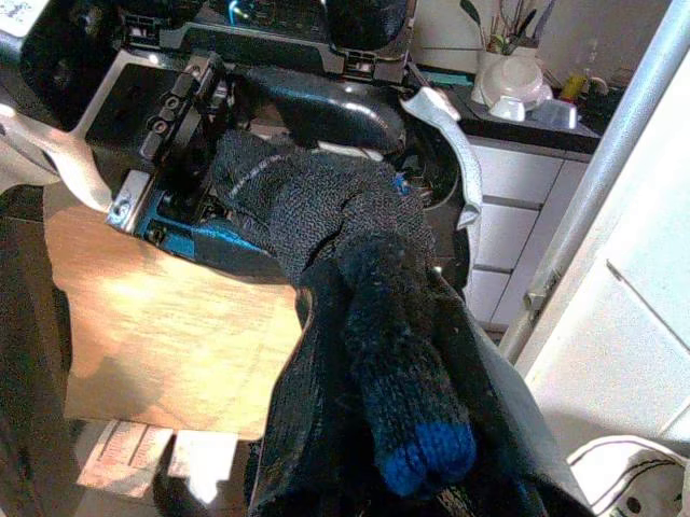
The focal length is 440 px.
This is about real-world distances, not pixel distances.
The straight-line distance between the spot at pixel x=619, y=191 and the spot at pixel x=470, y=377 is 11.7 in.
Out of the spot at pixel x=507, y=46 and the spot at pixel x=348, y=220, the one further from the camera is the spot at pixel x=507, y=46.
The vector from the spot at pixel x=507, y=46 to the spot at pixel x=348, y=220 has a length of 48.8 in.
